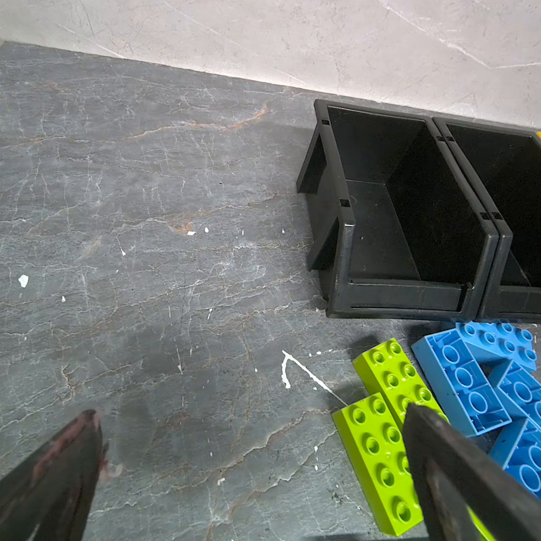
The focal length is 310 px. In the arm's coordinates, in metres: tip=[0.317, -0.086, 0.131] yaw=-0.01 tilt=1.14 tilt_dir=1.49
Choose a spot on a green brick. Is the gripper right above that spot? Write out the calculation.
Green brick: pixel (384, 368)
Spot straight below the gripper: (224, 479)
Error right in the picture ≈ 0.110 m
Error up in the picture ≈ 0.061 m
Picture right, in the arm's axes = (cos(yaw), sin(yaw)) = (cos(-0.01), sin(-0.01)) = (1.000, -0.010)
Picture up, in the arm's axes = (-sin(yaw), cos(yaw)) = (0.010, 1.000)
Move = error right × picture right + error up × picture up = 0.110 × (1.000, -0.010) + 0.061 × (0.010, 1.000) = (0.111, 0.060) m
Target = tip + move = (0.317, -0.086) + (0.111, 0.060) = (0.428, -0.026) m
Distance to move = √(0.111² + 0.060²) = 0.126 m
Lined up (within 0.02 m)? 0.126 ≥ 0.02, so no
